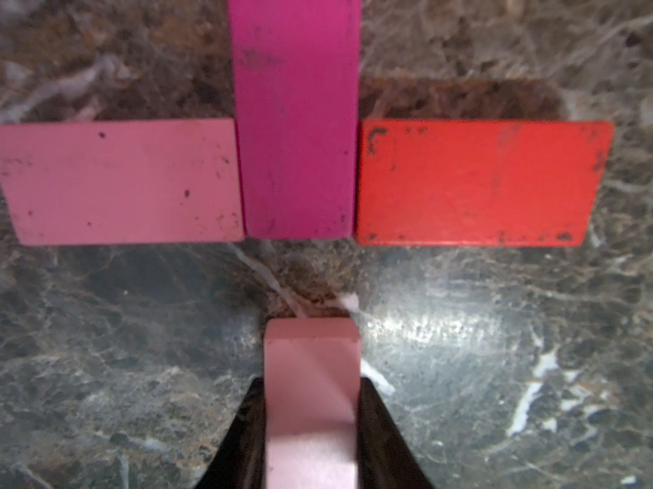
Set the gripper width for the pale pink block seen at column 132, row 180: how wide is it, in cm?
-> 2.9 cm
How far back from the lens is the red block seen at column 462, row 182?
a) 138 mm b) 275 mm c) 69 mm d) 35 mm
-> c
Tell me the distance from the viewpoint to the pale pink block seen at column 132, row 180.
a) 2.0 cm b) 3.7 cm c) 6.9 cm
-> c
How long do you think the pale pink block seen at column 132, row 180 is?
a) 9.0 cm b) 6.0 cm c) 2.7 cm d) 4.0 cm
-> b
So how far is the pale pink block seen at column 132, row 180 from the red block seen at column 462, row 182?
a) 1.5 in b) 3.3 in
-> b
